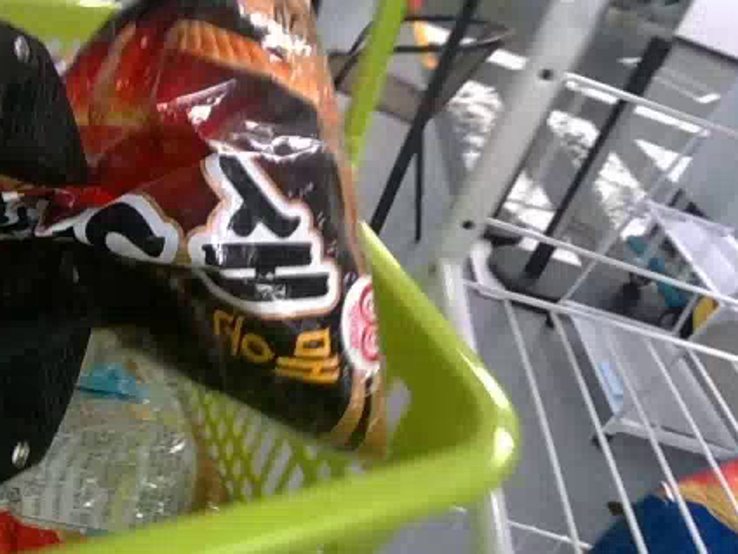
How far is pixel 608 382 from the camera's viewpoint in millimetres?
1926

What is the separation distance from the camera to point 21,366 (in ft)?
0.433

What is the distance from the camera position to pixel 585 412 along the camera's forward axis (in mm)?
1979

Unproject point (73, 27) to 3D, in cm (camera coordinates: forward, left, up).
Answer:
(36.7, 16.5, 14.0)

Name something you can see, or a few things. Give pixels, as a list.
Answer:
- black snack bag [204,293]

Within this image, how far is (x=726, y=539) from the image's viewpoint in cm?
29.5

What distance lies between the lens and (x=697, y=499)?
311 mm

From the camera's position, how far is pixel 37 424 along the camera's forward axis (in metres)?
0.140

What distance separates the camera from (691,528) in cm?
23.9

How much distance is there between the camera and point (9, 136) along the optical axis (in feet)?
0.429
